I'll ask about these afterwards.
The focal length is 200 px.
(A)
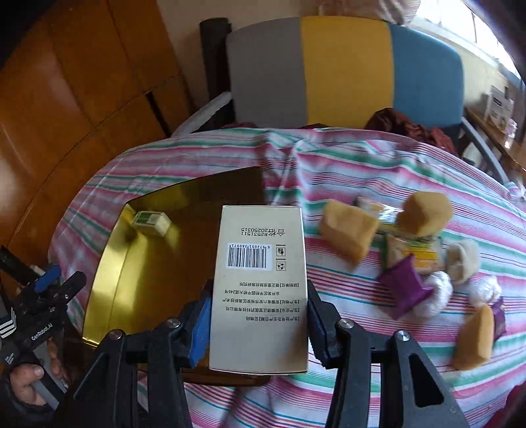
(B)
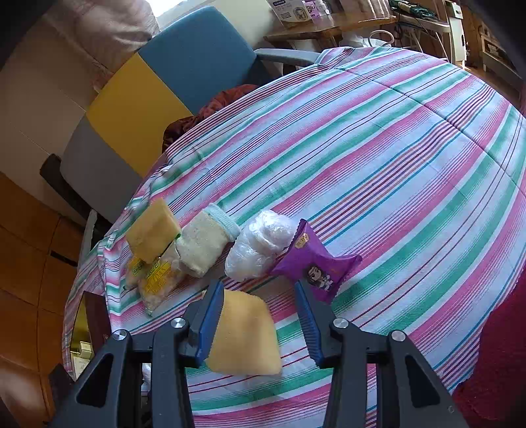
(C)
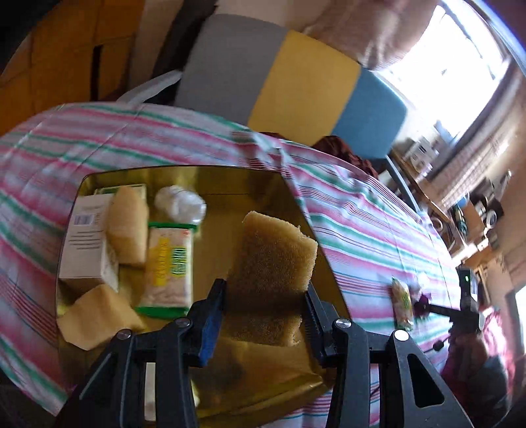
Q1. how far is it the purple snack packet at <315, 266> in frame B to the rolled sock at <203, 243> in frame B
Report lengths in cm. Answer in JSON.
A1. {"result_cm": 11.6}

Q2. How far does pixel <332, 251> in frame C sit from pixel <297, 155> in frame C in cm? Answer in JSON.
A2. {"result_cm": 31.2}

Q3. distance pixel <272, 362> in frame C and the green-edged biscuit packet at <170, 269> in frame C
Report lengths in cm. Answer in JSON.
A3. {"result_cm": 14.7}

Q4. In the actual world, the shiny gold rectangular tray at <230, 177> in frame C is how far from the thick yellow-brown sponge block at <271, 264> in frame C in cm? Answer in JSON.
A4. {"result_cm": 19.9}

